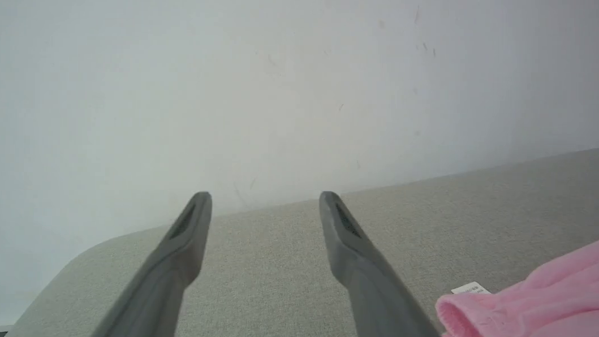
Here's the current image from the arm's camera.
camera range to the surface at column 154, row 60 - 18.9 inches
the surface at column 288, row 32/the surface at column 197, row 207 farther from lens - The surface at column 288, row 32
the surface at column 35, row 191 depth estimate - 21.7 inches
depth to the surface at column 59, row 18 - 17.0 inches
Euclidean the surface at column 194, row 21–the surface at column 59, row 18 - 9.3 inches
camera range to the surface at column 194, row 21 - 18.2 inches
